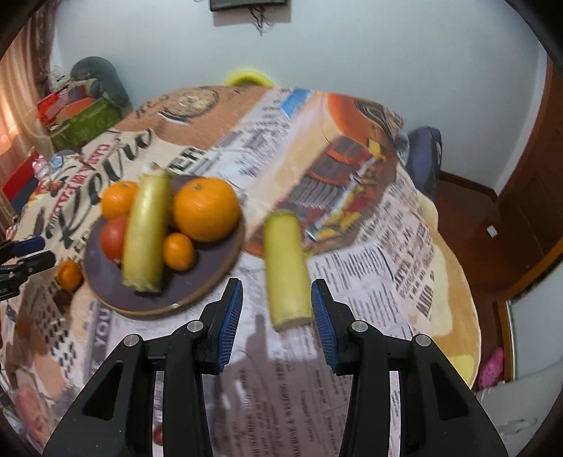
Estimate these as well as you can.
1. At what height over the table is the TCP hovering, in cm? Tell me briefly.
The tips are 5.5 centimeters up.
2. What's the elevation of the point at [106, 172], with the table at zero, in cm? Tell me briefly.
It's 2.3 centimeters up.
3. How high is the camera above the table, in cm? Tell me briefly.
It's 18.0 centimeters up.
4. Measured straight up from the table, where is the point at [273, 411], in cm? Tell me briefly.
Its height is 0.0 centimeters.
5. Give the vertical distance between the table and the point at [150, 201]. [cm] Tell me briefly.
Its height is 6.5 centimeters.
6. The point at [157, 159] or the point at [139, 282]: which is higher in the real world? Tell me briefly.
It's the point at [139, 282].
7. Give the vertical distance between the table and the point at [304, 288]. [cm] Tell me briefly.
It's 2.6 centimeters up.
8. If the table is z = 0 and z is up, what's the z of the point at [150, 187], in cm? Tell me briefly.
Its height is 7.0 centimeters.
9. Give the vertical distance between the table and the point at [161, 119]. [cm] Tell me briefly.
Its height is 3.2 centimeters.
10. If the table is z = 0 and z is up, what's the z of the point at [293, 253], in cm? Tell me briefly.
It's 2.5 centimeters up.
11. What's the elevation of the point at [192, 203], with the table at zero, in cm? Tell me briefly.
It's 5.1 centimeters up.
